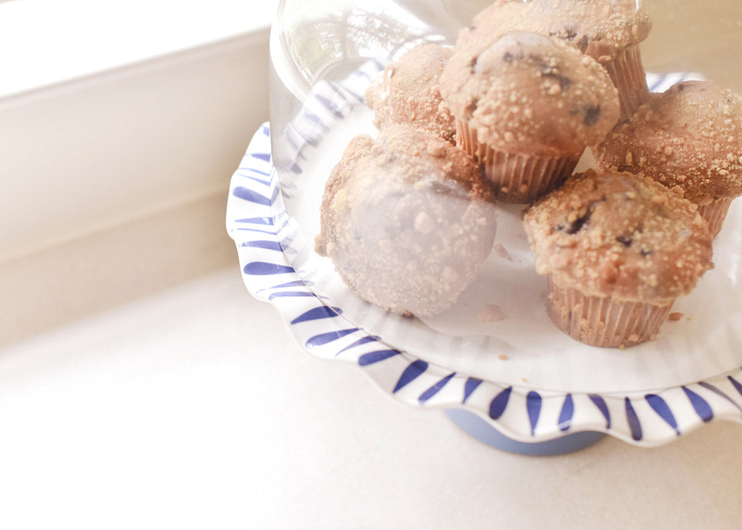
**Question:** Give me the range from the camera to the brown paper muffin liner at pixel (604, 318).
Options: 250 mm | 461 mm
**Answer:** 461 mm

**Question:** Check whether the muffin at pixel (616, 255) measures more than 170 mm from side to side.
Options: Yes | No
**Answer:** No

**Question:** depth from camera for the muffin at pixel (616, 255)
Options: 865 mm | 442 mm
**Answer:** 442 mm

